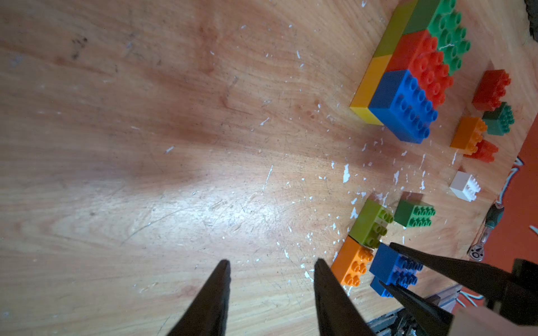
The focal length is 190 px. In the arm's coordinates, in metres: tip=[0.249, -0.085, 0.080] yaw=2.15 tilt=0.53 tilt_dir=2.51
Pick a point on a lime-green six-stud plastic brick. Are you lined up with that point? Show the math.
Lime-green six-stud plastic brick: pixel (368, 229)
Going straight down, the gripper lands at: (233, 209)
Offset right in the image ≈ 0.149 m
Offset up in the image ≈ -0.055 m
Image right, in the arm's axes = (cos(yaw), sin(yaw)) = (cos(2.15), sin(2.15)) = (-0.547, 0.837)
Image up, in the arm's axes = (-sin(yaw), cos(yaw)) = (-0.837, -0.547)
Move = offset right · image right + offset up · image up = 0.149 · (-0.547, 0.837) + (-0.055) · (-0.837, -0.547) = (-0.035, 0.155) m
Goal = tip + move = (0.249, -0.085) + (-0.035, 0.155) = (0.214, 0.070) m
Distance to move = √((-0.035)² + 0.155²) = 0.159 m
Lined up (within 0.02 m)? 0.159 ≥ 0.02, so no
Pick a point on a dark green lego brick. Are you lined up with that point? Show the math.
Dark green lego brick: pixel (413, 214)
Going straight down, the gripper lands at: (233, 209)
Offset right in the image ≈ 0.240 m
Offset up in the image ≈ -0.061 m
Image right, in the arm's axes = (cos(yaw), sin(yaw)) = (cos(2.15), sin(2.15)) = (-0.547, 0.837)
Image up, in the arm's axes = (-sin(yaw), cos(yaw)) = (-0.837, -0.547)
Move = offset right · image right + offset up · image up = 0.240 · (-0.547, 0.837) + (-0.061) · (-0.837, -0.547) = (-0.080, 0.234) m
Goal = tip + move = (0.249, -0.085) + (-0.080, 0.234) = (0.169, 0.149) m
Distance to move = √((-0.080)² + 0.234²) = 0.247 m
Lined up (within 0.02 m)? 0.247 ≥ 0.02, so no
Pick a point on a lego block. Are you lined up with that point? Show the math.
Lego block: pixel (400, 105)
Going straight down, the gripper lands at: (233, 209)
Offset right in the image ≈ 0.121 m
Offset up in the image ≈ 0.073 m
Image right, in the arm's axes = (cos(yaw), sin(yaw)) = (cos(2.15), sin(2.15)) = (-0.547, 0.837)
Image up, in the arm's axes = (-sin(yaw), cos(yaw)) = (-0.837, -0.547)
Move = offset right · image right + offset up · image up = 0.121 · (-0.547, 0.837) + 0.073 · (-0.837, -0.547) = (-0.127, 0.061) m
Goal = tip + move = (0.249, -0.085) + (-0.127, 0.061) = (0.122, -0.024) m
Distance to move = √((-0.127)² + 0.061²) = 0.141 m
Lined up (within 0.02 m)? 0.141 ≥ 0.02, so no
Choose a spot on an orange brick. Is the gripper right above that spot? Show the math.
Orange brick: pixel (471, 127)
Going straight down, the gripper lands at: (233, 209)
Offset right in the image ≈ 0.362 m
Offset up in the image ≈ 0.040 m
Image right, in the arm's axes = (cos(yaw), sin(yaw)) = (cos(2.15), sin(2.15)) = (-0.547, 0.837)
Image up, in the arm's axes = (-sin(yaw), cos(yaw)) = (-0.837, -0.547)
Move = offset right · image right + offset up · image up = 0.362 · (-0.547, 0.837) + 0.040 · (-0.837, -0.547) = (-0.231, 0.281) m
Goal = tip + move = (0.249, -0.085) + (-0.231, 0.281) = (0.018, 0.196) m
Distance to move = √((-0.231)² + 0.281²) = 0.364 m
Lined up (within 0.02 m)? 0.364 ≥ 0.02, so no
